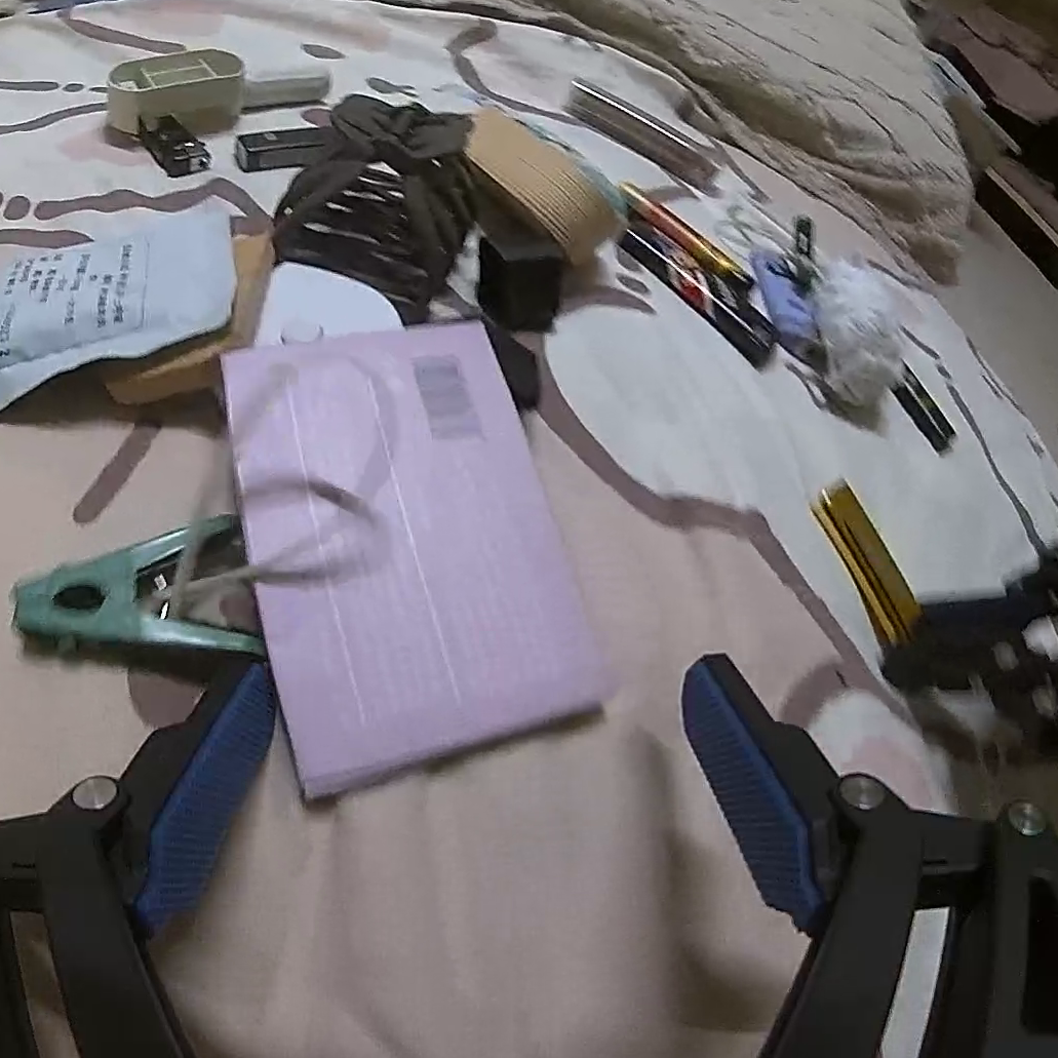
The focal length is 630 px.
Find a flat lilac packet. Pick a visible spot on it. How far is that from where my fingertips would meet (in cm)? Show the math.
Where the fingertips would meet: at (471, 662), depth: about 13.1 cm
Flat lilac packet: at (398, 513), depth: about 12.7 cm
Forward = object depth - fingertip depth = 12.7 - 13.1 = -0.4 cm
Right of the fingertips: about -1.5 cm
Down from the fingertips: about -3.2 cm
Distance = sqrt(forward^2 + right^2 + down^2) = sqrt((-0.4)^2 + (-1.5)^2 + (-3.2)^2) = 3.6 cm
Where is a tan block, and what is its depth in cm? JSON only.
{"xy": [542, 185], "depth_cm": 20.2}
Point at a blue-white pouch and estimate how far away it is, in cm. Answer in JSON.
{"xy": [80, 318], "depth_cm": 13.3}
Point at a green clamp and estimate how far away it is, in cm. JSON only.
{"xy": [131, 605], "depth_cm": 10.7}
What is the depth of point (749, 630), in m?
0.156
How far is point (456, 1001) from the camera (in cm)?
8.9
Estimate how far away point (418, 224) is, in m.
0.169
